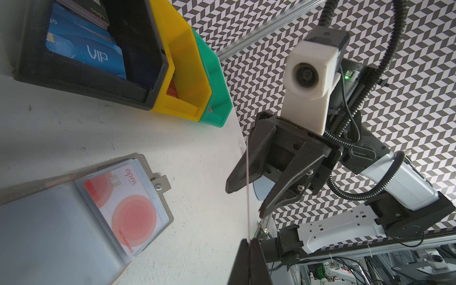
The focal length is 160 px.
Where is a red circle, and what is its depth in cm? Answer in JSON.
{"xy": [133, 222], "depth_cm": 18.2}
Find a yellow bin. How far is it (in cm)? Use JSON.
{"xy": [187, 107], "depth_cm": 30.3}
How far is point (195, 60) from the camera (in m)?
0.332
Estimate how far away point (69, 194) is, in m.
0.144
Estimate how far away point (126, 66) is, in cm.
22.8
